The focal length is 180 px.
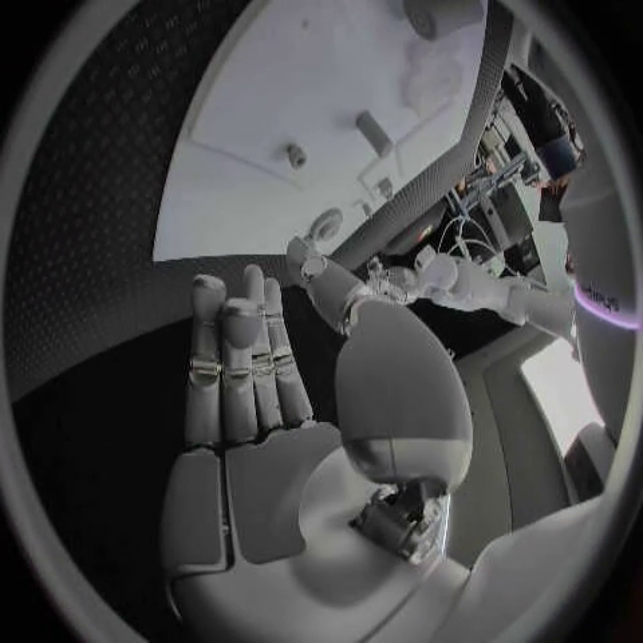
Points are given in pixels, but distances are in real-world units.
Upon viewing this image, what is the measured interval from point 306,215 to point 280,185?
8.2cm

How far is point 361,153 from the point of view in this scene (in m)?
0.18

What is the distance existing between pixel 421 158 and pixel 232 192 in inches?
13.19

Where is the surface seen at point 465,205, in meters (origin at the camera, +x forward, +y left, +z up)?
(0.900, -1.036, 0.642)

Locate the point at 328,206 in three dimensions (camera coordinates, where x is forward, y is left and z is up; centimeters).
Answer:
(25.4, -1.8, 13.9)

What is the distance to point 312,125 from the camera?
0.366 ft

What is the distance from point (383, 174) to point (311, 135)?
0.608ft

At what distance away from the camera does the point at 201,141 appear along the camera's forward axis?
7.5 cm

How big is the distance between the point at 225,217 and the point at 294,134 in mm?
91

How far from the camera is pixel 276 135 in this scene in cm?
10.4

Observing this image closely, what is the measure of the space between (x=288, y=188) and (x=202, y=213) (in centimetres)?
9.0

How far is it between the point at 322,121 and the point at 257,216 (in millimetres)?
105

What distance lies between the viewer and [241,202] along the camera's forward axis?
150 mm

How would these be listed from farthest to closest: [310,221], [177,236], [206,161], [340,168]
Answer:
[310,221] > [340,168] > [177,236] > [206,161]

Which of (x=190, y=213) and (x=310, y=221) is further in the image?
(x=310, y=221)

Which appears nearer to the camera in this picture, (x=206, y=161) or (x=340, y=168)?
(x=206, y=161)

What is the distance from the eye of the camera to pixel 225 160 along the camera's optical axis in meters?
0.10

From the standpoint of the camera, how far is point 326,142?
0.14 metres

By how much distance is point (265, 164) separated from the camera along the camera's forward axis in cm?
12.4

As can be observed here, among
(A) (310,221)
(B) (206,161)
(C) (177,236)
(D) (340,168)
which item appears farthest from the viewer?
(A) (310,221)

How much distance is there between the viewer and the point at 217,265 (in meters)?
0.22

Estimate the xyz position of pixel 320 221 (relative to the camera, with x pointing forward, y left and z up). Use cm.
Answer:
(26.5, -0.6, 12.4)

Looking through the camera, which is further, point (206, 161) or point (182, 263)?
point (182, 263)
